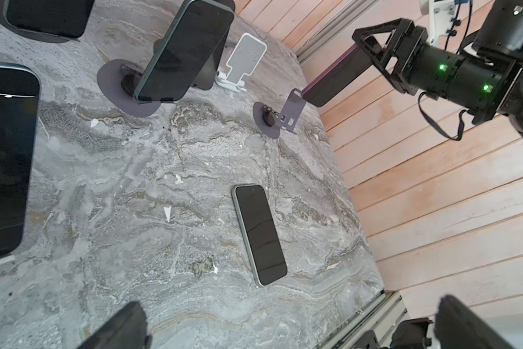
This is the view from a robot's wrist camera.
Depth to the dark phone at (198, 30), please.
approximately 33.9 centimetres

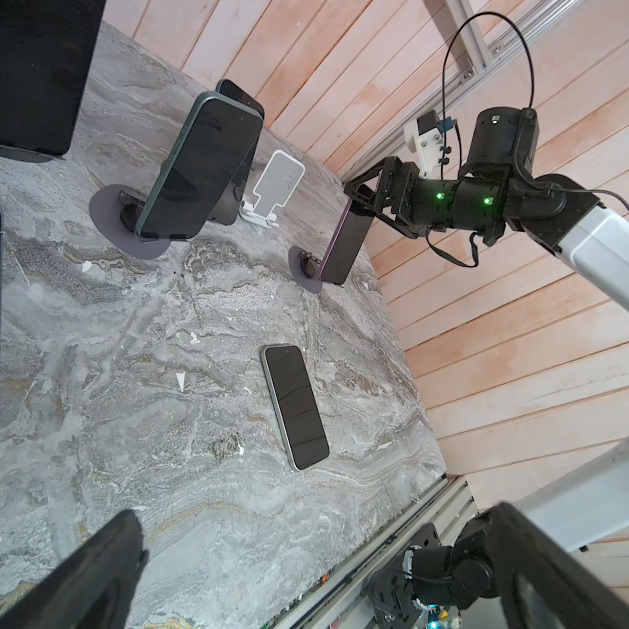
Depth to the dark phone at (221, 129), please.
approximately 29.6 centimetres

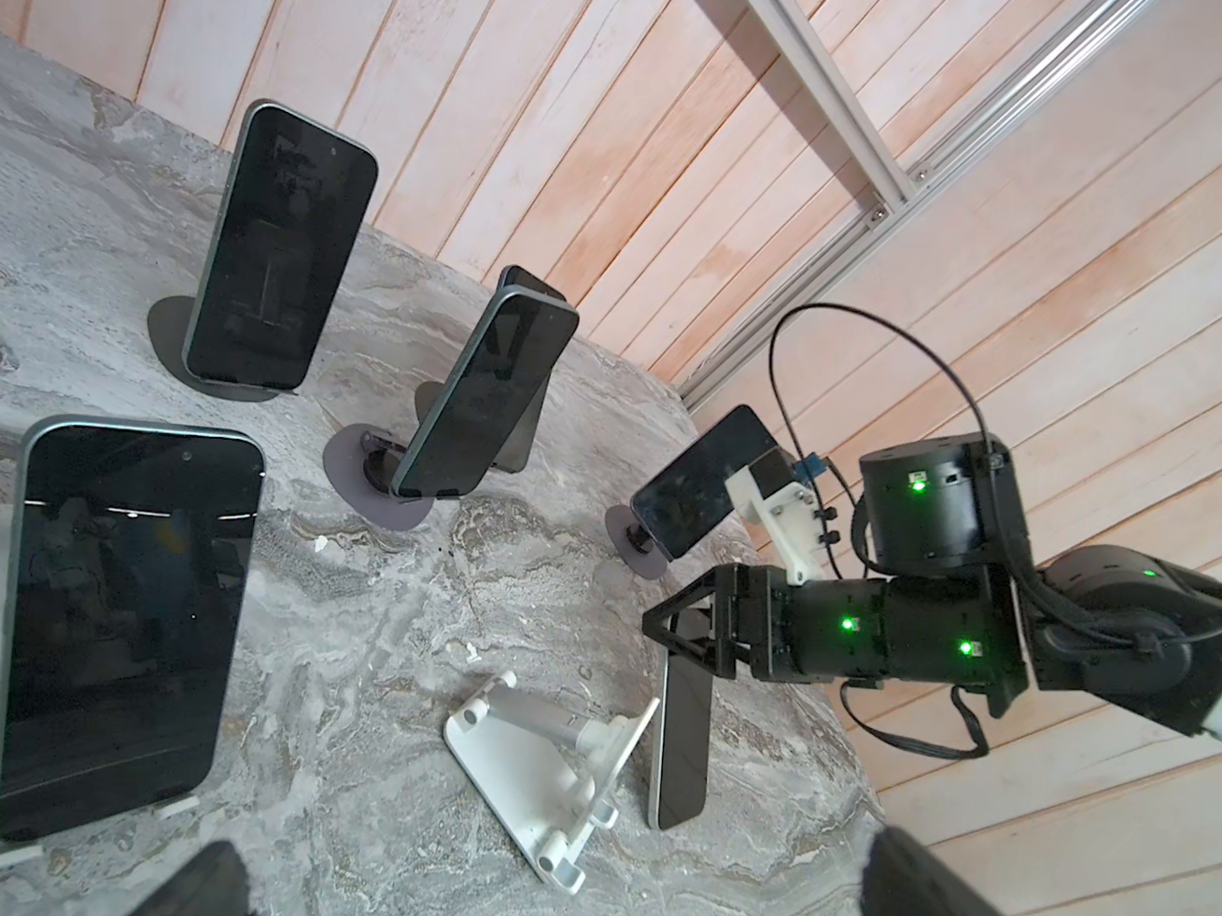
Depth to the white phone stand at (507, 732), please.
approximately 39.2 centimetres

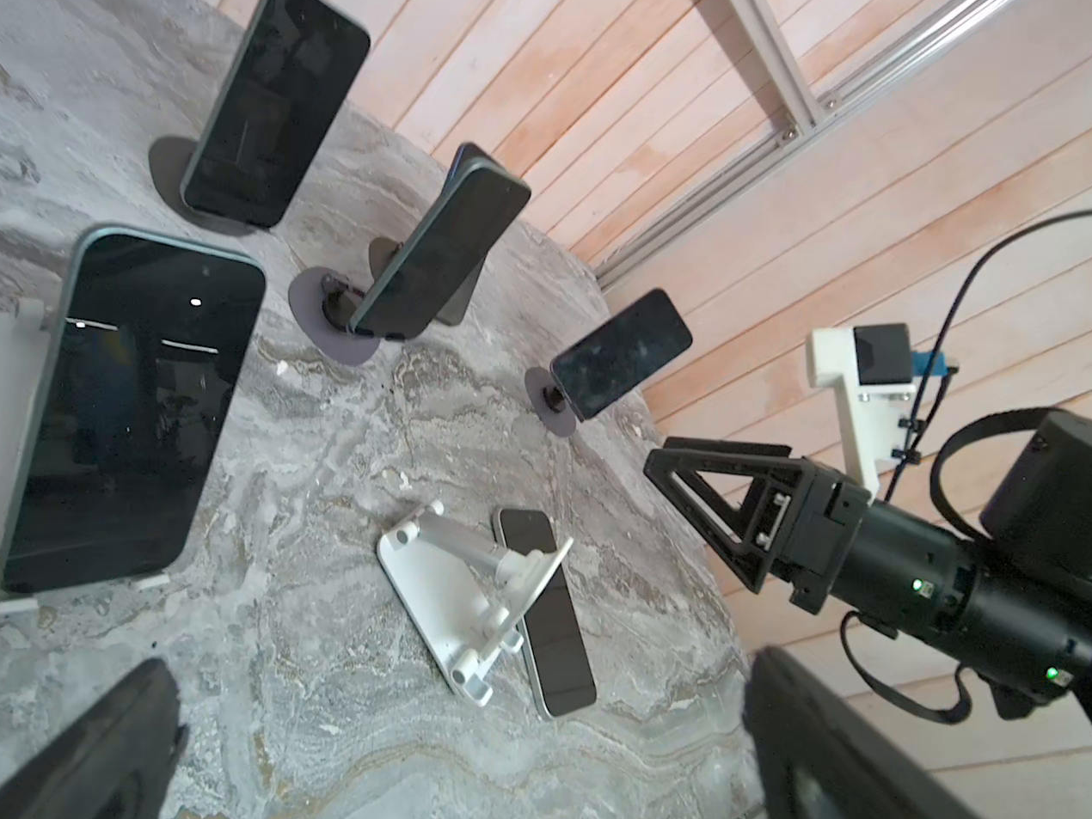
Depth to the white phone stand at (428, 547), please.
approximately 40.5 centimetres

